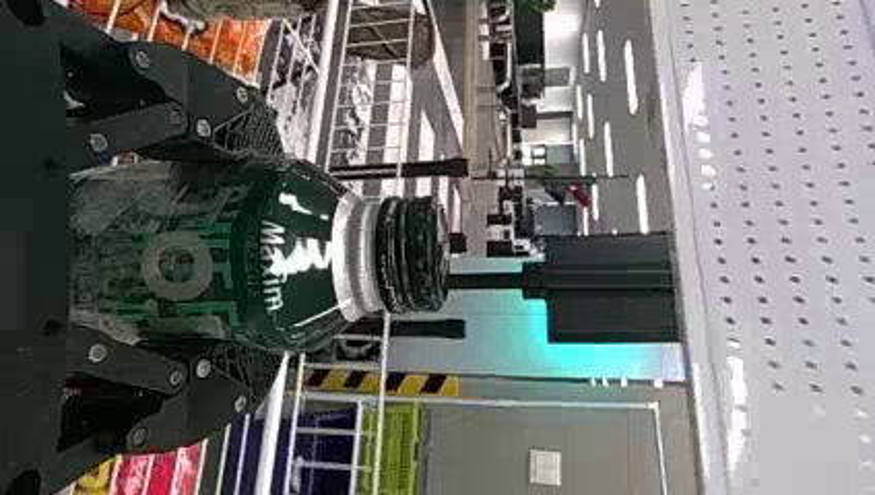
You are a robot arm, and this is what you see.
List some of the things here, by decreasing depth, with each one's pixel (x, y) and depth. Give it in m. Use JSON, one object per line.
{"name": "yellow-green plastic crate", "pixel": [401, 425], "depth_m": 1.687}
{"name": "white perforated metal shelf", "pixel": [768, 110], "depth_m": 0.385}

